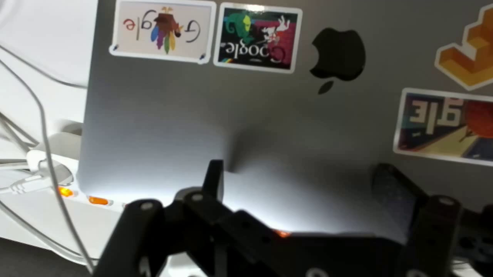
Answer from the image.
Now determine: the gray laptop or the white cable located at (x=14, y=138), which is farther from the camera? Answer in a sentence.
Between the white cable located at (x=14, y=138) and the gray laptop, the one that lies farther from the camera is the white cable.

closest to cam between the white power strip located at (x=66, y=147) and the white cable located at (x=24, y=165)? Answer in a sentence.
In the depth comparison of the white power strip located at (x=66, y=147) and the white cable located at (x=24, y=165), the closer one is the white power strip.

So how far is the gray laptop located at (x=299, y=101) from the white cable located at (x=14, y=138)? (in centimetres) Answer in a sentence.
The distance from the gray laptop located at (x=299, y=101) to the white cable located at (x=14, y=138) is 35.9 centimeters.

